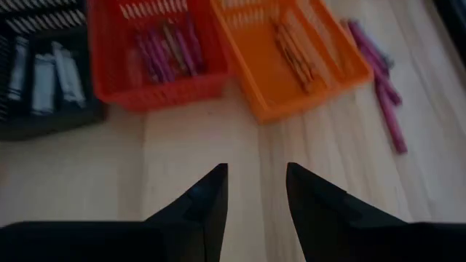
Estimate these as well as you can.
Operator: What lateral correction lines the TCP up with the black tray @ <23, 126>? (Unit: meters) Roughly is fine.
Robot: left 0.19 meters
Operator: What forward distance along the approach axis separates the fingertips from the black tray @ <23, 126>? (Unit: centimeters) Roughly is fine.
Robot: about 9 centimeters
